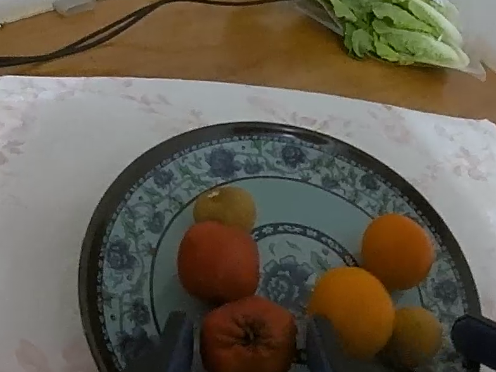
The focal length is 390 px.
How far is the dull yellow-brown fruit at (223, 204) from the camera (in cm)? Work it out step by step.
True size ~ 2.4 cm
Edge pixels: (196, 200), (255, 210)
Apparent size = sqrt((255 - 196)**2 + (210 - 200)**2) = 60 px
Distance = focal length * true size / apparent size = 390 * 2.4 / 60 = 15.6 cm
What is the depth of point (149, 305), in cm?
14.0
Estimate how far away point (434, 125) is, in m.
0.290
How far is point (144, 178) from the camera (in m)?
0.166
